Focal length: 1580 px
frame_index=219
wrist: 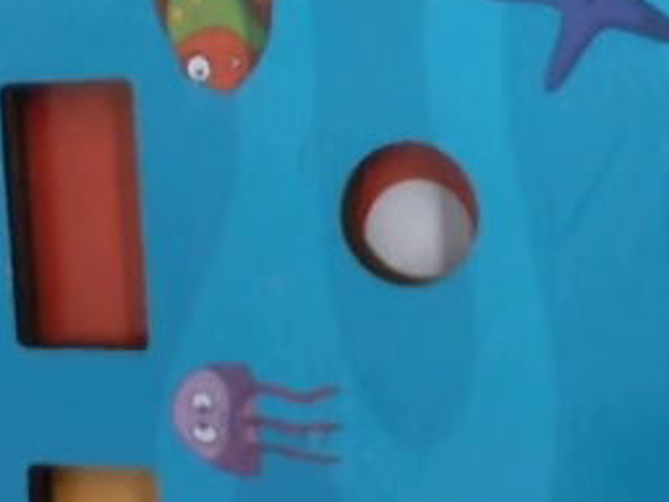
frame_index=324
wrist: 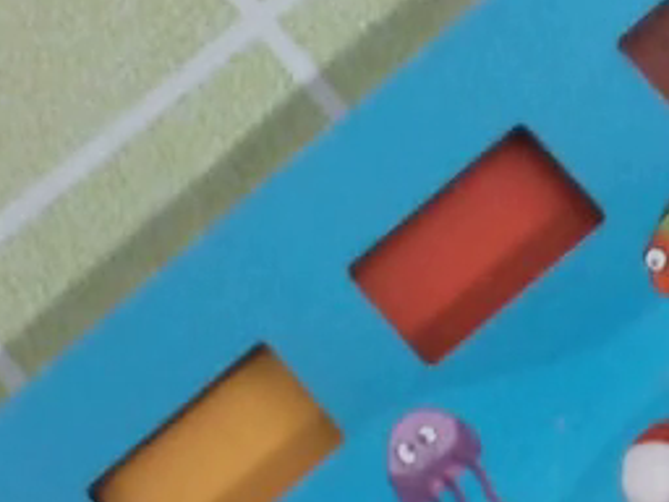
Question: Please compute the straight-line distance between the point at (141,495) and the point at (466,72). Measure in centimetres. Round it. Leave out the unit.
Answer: 6

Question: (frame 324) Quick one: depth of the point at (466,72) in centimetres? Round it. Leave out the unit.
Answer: 17

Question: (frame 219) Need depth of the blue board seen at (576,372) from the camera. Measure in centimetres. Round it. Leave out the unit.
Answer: 13

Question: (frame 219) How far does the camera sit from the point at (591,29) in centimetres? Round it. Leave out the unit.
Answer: 13

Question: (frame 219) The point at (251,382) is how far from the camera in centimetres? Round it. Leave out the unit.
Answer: 14

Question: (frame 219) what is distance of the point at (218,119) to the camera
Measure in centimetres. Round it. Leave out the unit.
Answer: 14

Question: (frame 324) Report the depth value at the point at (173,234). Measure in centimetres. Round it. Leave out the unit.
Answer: 18

